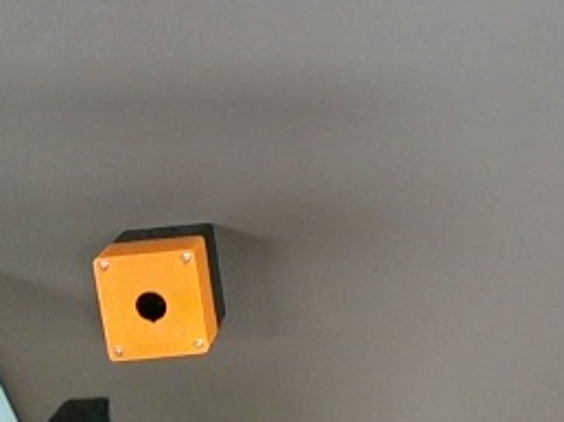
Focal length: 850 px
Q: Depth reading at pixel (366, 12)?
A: Pixel (366, 12) appears at a camera distance of 23.9 inches.
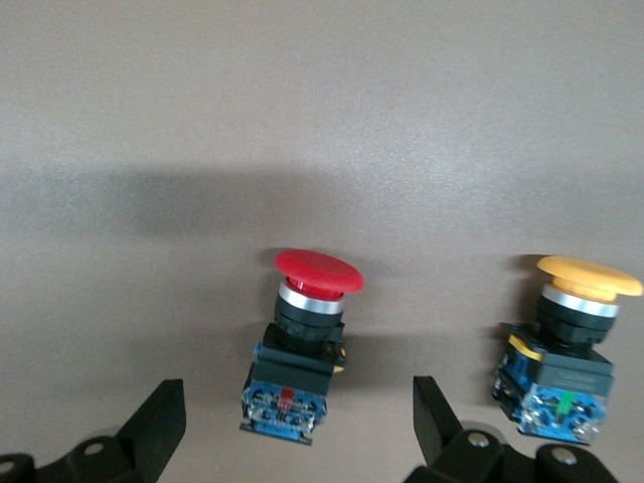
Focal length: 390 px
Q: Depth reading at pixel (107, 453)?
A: Pixel (107, 453) appears at a camera distance of 4.0 inches.
